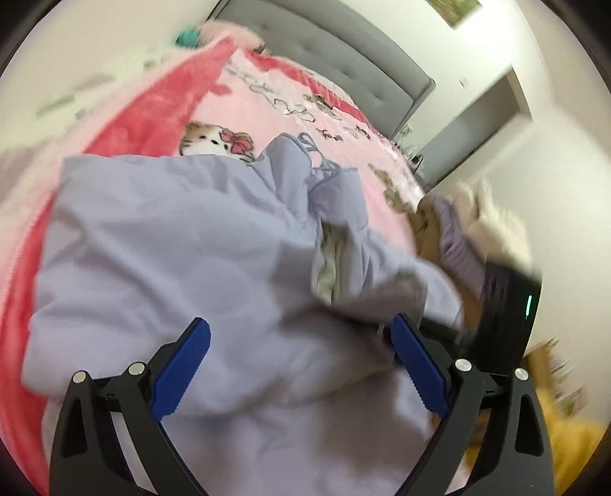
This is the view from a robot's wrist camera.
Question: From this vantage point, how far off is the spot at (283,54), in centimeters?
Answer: Roughly 98.1 centimetres.

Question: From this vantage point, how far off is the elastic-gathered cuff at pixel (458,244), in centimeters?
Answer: Roughly 43.3 centimetres.

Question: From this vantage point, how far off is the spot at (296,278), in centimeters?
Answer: Roughly 18.8 centimetres.

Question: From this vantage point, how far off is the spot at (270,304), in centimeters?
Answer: Roughly 17.3 centimetres.

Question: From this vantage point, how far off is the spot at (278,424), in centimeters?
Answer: Roughly 13.5 centimetres.

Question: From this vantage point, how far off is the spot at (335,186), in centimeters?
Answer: Roughly 32.0 centimetres.

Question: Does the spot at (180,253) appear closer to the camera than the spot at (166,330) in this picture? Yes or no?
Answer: No.

